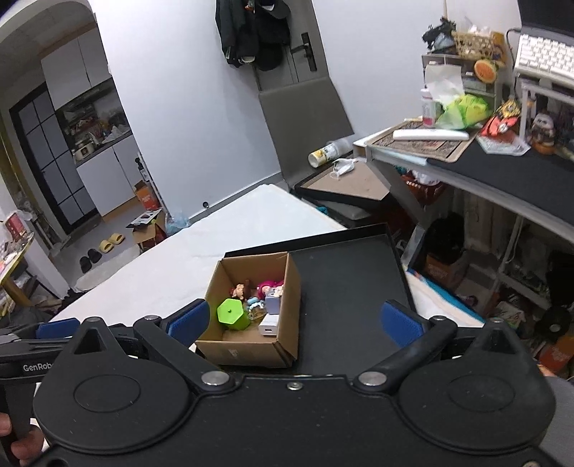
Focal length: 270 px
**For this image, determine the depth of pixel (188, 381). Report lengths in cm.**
5.5

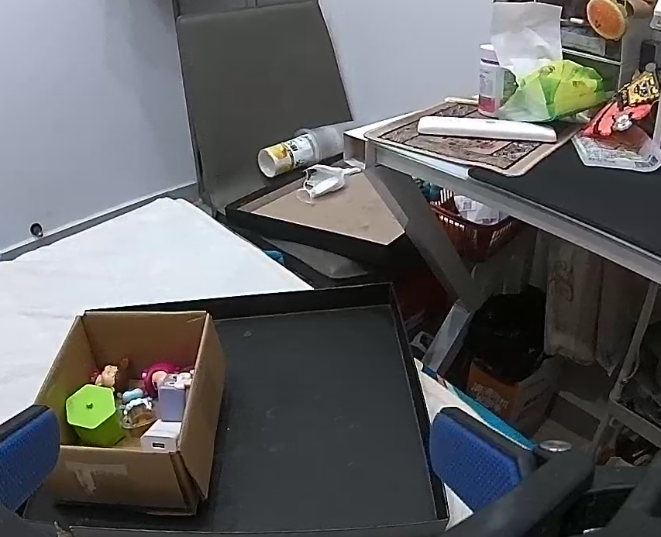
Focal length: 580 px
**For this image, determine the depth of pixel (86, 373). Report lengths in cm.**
57.1

